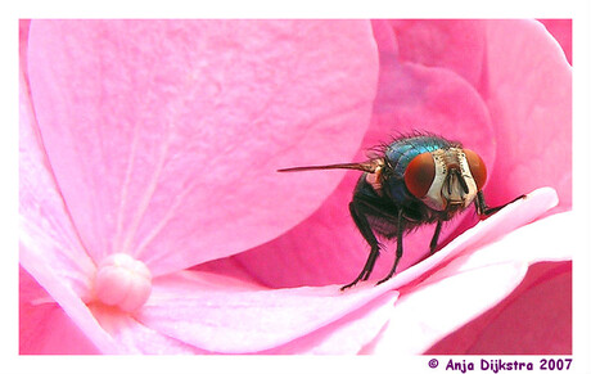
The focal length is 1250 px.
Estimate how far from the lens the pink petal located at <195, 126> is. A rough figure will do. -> Roughly 6 cm
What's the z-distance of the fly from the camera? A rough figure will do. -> Roughly 5 cm
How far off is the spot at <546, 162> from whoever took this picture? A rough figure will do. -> Roughly 6 cm
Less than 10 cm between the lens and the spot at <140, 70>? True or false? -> True
